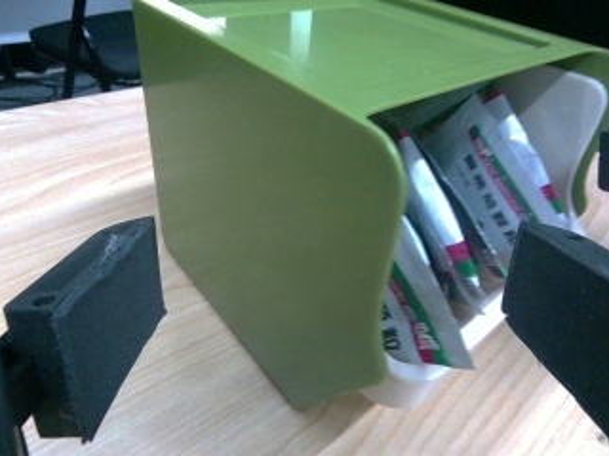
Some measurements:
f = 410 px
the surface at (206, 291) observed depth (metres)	0.201
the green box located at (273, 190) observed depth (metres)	0.124
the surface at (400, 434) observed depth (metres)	0.168
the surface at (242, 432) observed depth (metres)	0.160
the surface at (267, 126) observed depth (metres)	0.115
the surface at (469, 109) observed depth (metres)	0.173
